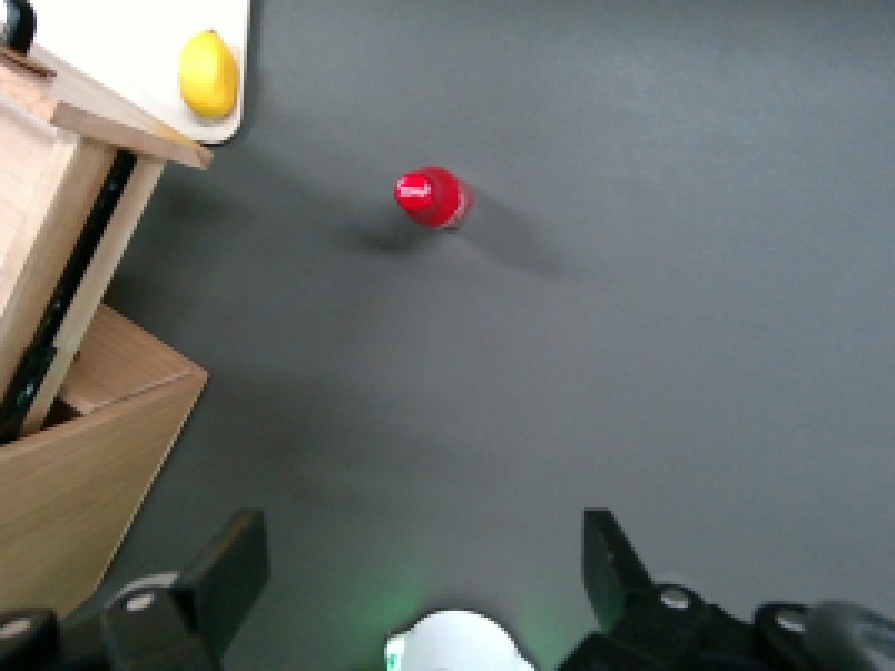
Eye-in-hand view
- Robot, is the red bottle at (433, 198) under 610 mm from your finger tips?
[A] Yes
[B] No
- A
